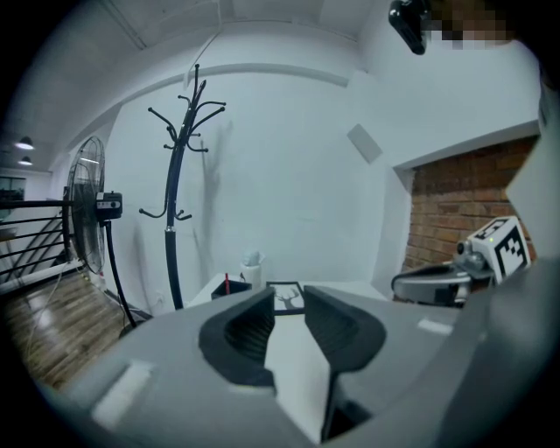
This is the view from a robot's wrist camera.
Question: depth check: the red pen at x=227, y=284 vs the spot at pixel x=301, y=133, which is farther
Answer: It's the spot at pixel x=301, y=133.

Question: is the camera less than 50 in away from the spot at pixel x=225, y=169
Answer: yes

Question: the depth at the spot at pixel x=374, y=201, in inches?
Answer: 26.1 in.

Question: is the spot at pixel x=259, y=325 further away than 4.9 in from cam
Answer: no

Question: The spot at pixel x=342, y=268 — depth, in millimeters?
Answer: It's about 748 mm away.

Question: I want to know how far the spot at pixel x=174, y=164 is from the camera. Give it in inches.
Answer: Approximately 18.0 in.

